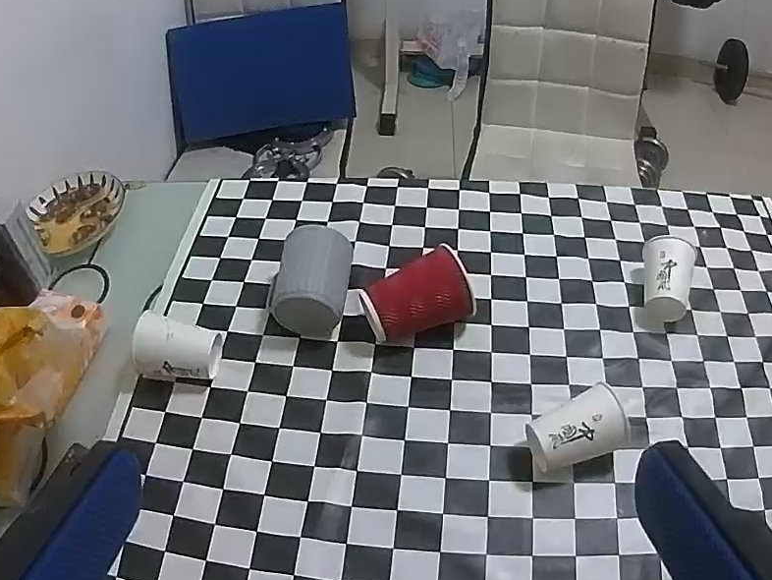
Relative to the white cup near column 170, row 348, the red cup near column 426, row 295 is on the right in the image.
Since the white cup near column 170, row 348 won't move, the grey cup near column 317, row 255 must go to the left in the image to meet it.
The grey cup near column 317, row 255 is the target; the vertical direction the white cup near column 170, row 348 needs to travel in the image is up.
